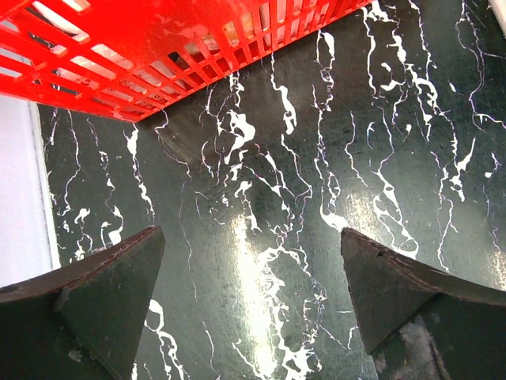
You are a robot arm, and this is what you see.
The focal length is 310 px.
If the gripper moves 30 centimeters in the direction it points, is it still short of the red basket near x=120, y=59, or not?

no

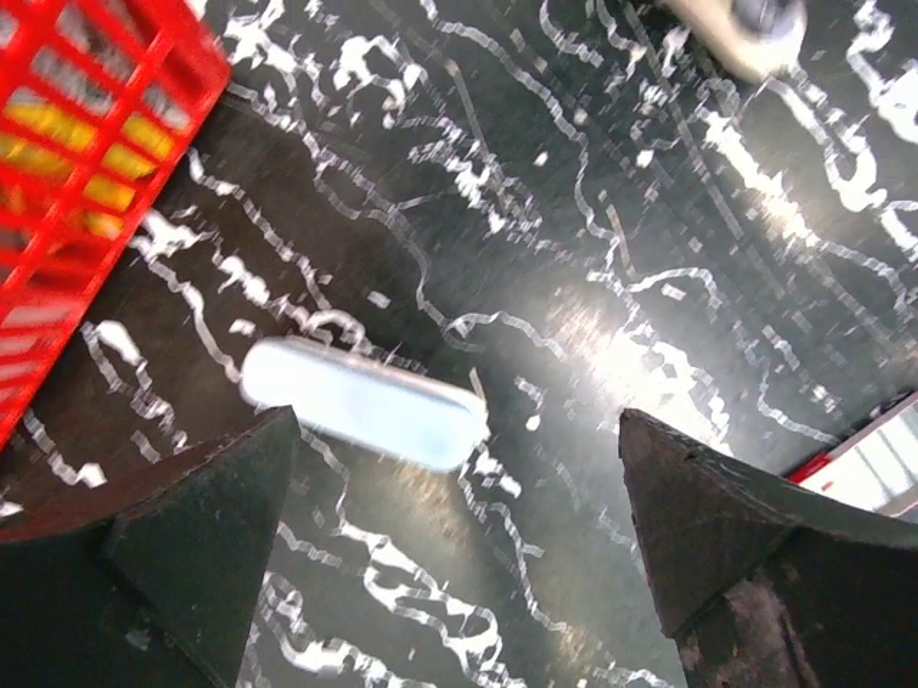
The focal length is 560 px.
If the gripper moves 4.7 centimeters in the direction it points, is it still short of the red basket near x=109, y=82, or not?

yes

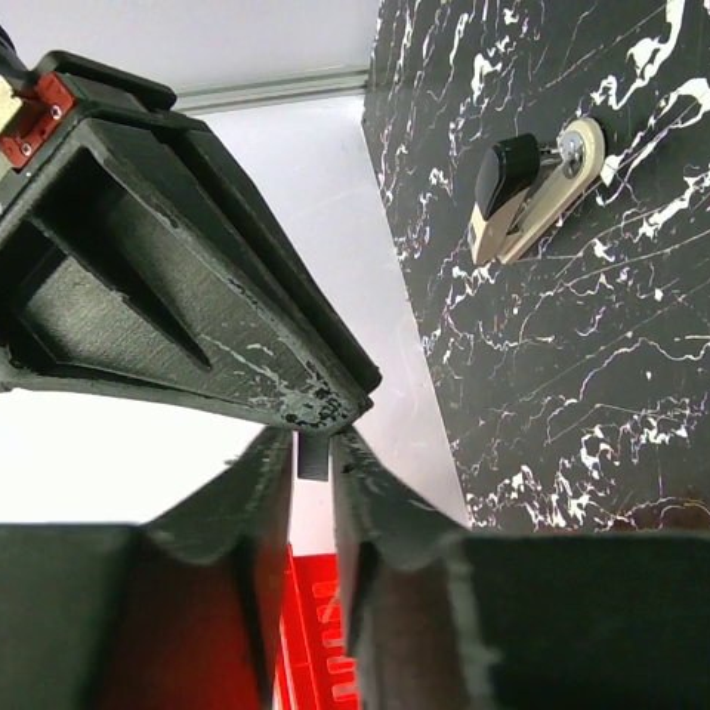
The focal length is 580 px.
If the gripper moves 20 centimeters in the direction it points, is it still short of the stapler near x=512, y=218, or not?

yes

